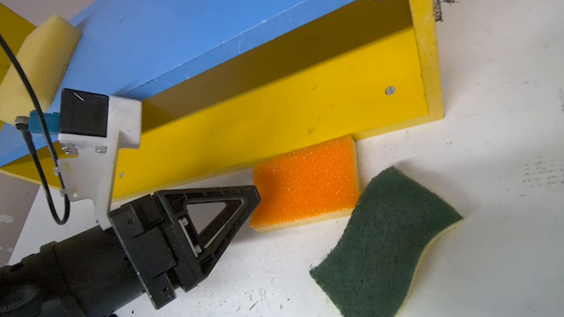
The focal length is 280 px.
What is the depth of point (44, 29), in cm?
30.8
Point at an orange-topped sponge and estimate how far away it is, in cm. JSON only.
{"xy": [307, 184], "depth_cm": 26.4}
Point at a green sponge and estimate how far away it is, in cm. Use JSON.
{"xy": [364, 274], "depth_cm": 20.9}
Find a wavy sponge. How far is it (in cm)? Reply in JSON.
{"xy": [49, 45], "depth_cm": 29.9}
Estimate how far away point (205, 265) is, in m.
0.199
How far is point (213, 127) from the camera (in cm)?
37.4
